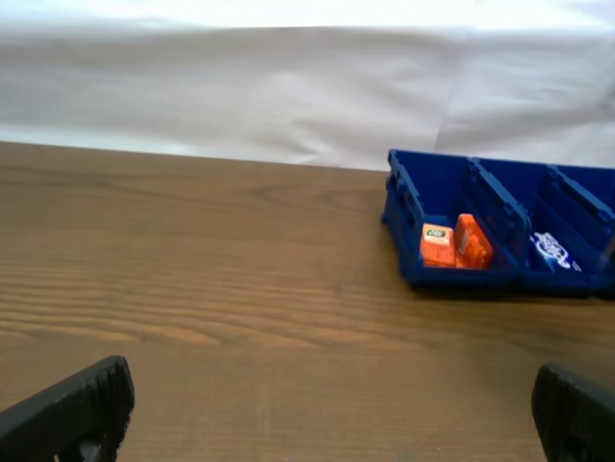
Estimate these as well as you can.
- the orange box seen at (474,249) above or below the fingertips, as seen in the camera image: Above.
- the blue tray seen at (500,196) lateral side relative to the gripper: Right.
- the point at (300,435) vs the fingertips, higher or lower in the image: Lower.
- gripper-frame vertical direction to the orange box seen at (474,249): Down.
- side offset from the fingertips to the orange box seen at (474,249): Right: 12.4 centimetres.
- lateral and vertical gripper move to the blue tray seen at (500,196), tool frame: Right: 15.0 centimetres and down: 7.4 centimetres.
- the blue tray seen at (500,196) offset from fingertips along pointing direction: 31.2 centimetres.
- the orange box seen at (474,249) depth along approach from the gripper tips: 28.0 centimetres.
